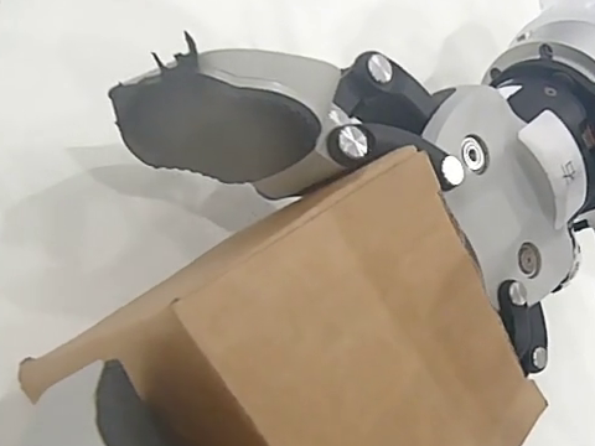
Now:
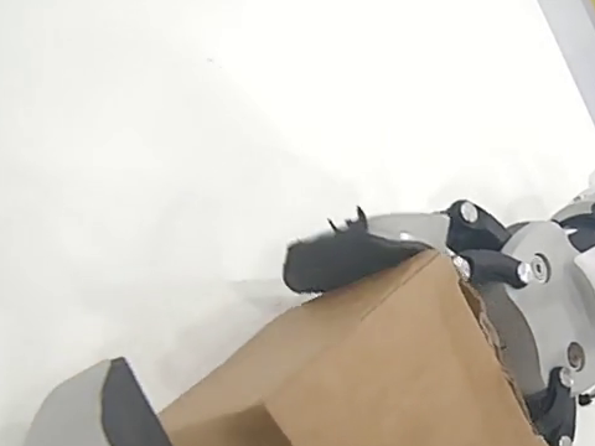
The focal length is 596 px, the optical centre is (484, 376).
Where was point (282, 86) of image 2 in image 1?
out of view
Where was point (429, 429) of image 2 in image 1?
[298, 363]
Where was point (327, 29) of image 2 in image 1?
out of view
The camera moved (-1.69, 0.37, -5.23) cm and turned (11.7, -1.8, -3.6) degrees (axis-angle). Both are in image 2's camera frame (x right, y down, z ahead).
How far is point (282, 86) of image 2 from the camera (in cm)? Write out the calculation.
In image 1: out of view, so can't triangulate
Depth ≈ 25.0 cm
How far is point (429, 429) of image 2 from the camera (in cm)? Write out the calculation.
In image 1: (298, 363)
Lens distortion: small
With the camera's turn undone = (298, 363) rotated by (-11.7, 1.8, 3.6) degrees = (313, 474)
Parallax in x = 313 - 429 = -116 px
Pixels from centre = 313 - 484 = -171 px
Depth = (focal length * move right - pixels from centre * move ahead) / parallax = (596 * (-1.69) - (-171) * (-5.23)) / (-116) = (-1007.24 - 894.33) / (-116) = -1901.57 / (-116) = 16.4 cm
